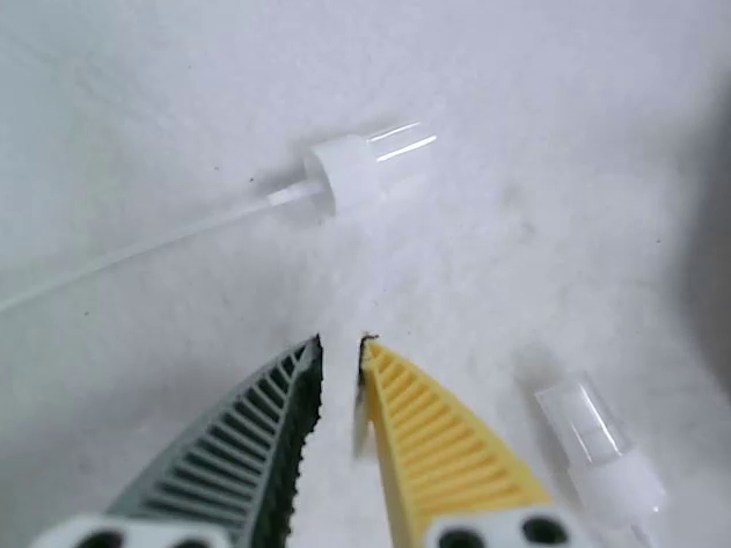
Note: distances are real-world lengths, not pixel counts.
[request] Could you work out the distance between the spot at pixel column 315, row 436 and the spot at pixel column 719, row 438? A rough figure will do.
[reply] about 5 inches
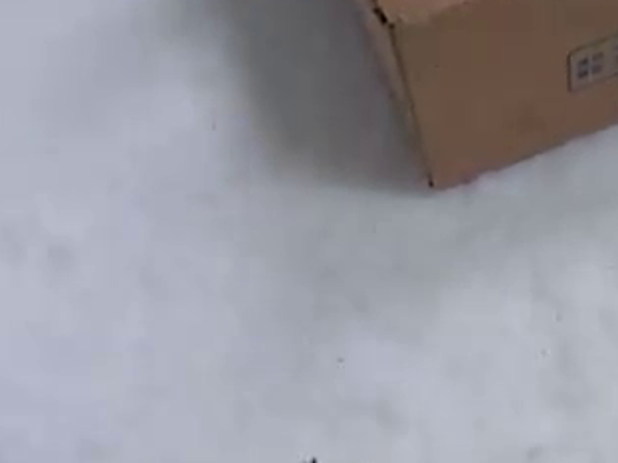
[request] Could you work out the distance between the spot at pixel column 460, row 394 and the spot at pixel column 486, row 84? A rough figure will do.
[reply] about 2 inches
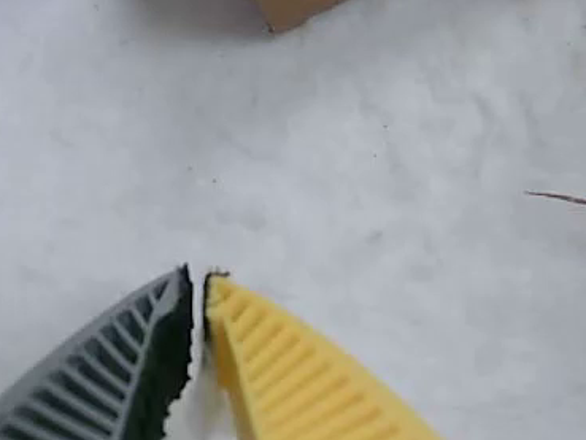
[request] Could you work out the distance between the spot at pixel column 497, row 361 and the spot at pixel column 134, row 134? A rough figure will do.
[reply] about 4 inches
